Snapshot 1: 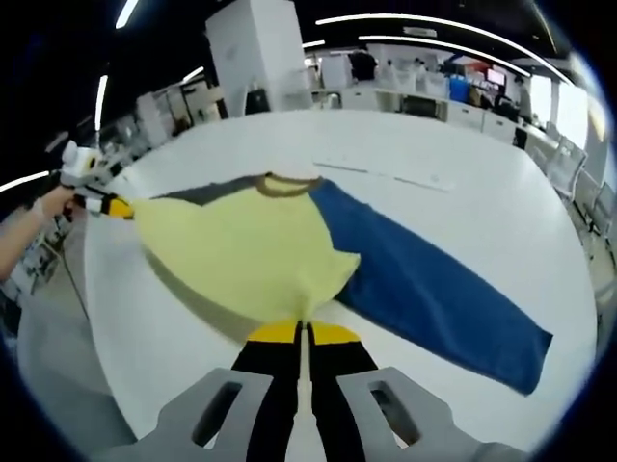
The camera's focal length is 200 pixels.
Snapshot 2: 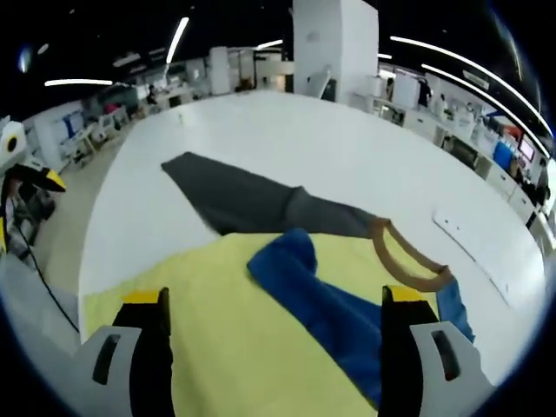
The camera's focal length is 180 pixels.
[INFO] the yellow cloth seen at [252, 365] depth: 115 millimeters
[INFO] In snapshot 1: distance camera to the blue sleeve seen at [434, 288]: 183 millimeters
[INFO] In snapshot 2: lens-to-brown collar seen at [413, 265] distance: 177 millimeters
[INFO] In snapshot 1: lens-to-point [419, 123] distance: 610 millimeters
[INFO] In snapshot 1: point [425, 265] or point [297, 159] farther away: point [297, 159]
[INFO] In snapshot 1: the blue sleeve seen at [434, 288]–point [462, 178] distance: 292 millimeters
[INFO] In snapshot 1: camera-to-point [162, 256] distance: 246 millimeters
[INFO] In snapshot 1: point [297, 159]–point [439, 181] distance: 322 millimeters
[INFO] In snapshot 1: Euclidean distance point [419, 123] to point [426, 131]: 99 millimeters
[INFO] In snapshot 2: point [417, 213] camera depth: 252 millimeters
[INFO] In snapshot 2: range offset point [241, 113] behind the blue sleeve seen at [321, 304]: 576 millimeters
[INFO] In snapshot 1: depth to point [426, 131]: 545 millimeters
